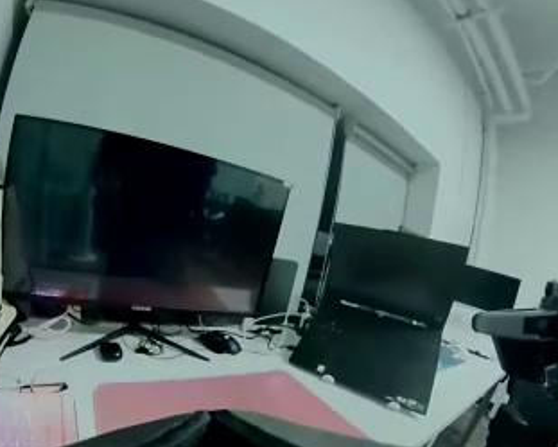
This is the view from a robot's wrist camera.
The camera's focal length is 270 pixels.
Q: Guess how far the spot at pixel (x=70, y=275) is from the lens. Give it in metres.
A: The camera is 0.422 m from the spot at pixel (x=70, y=275).
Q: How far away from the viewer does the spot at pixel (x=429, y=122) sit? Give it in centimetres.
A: It's roughly 165.9 cm from the lens.
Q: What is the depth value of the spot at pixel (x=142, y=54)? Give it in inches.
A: The depth is 30.7 in.
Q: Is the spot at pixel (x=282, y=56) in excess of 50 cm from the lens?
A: yes
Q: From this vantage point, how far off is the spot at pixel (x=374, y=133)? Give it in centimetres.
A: About 156.3 cm from the camera.
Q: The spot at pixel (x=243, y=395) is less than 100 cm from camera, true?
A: yes
